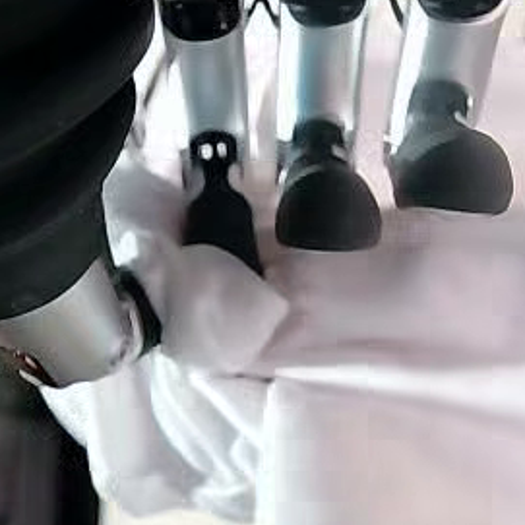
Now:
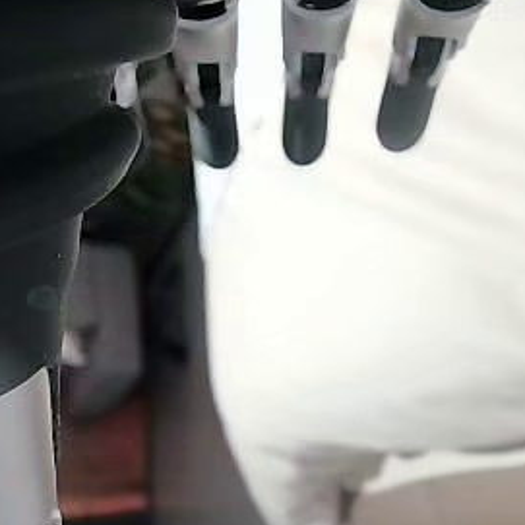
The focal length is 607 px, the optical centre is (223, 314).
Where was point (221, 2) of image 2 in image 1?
on the gripper
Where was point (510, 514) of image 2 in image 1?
out of view
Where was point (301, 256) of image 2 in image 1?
out of view
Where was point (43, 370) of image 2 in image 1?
on the gripper
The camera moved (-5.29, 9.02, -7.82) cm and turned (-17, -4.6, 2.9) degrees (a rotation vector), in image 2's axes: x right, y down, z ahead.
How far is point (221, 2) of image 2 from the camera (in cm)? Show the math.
In image 1: it moves with the camera, so can't triangulate
Depth ≈ 13.5 cm
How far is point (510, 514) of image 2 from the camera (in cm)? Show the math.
In image 1: out of view, so can't triangulate
Depth ≈ 64.6 cm
